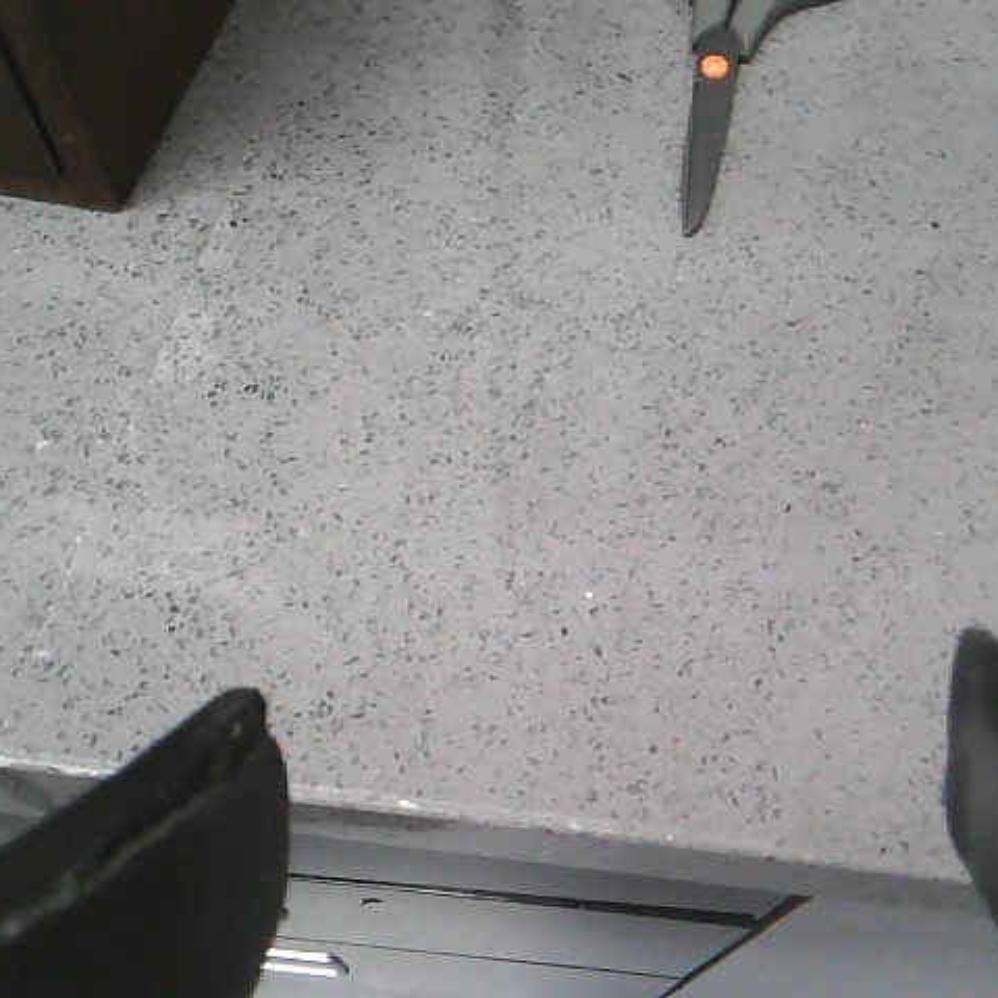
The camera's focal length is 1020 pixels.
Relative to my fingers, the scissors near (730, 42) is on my right.
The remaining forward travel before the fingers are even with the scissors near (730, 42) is 0.322 m.
